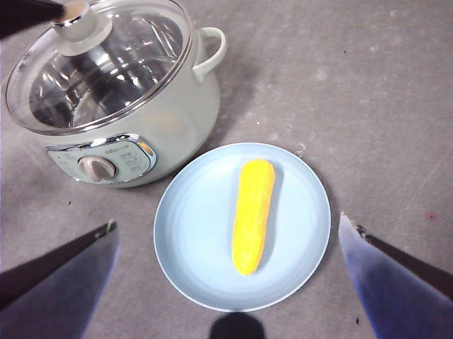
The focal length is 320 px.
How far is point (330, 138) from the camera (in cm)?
40.8
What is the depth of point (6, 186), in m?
0.497
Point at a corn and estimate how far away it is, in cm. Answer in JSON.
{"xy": [253, 215], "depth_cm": 34.1}
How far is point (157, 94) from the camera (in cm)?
32.9
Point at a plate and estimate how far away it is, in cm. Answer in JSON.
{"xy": [192, 226], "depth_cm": 38.2}
